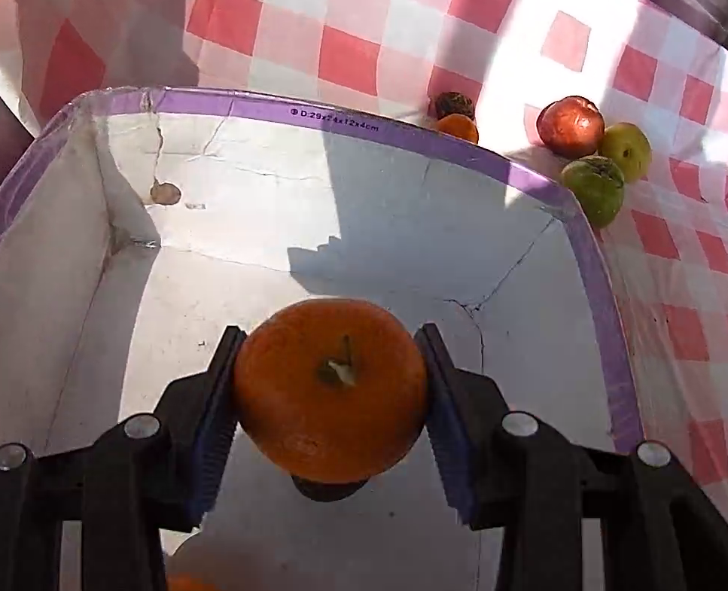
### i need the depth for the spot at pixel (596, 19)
37.8 cm.

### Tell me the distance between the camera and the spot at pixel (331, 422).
8.8 cm.

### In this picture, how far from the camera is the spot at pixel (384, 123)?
19.7 cm.

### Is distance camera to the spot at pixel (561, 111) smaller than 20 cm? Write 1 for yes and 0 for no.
0

